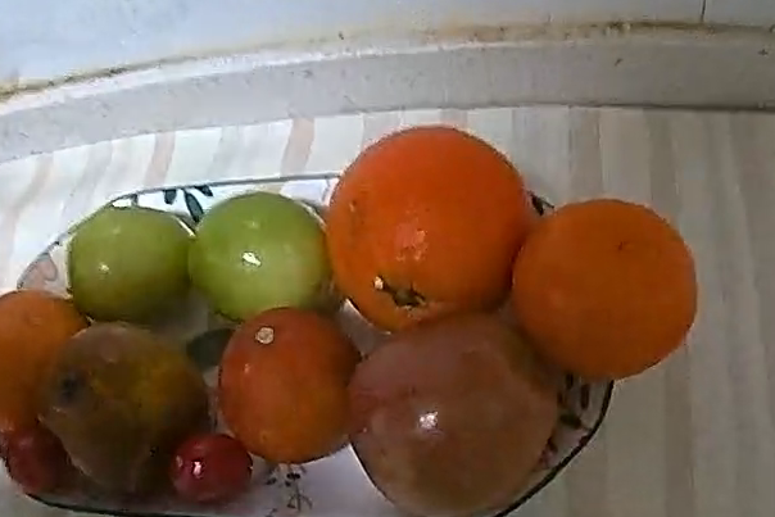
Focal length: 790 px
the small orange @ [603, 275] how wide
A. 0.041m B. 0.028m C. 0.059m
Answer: C. 0.059m
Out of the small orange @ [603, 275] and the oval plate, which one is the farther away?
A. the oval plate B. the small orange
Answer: A. the oval plate
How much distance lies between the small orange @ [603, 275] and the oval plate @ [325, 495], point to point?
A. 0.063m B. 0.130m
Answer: B. 0.130m
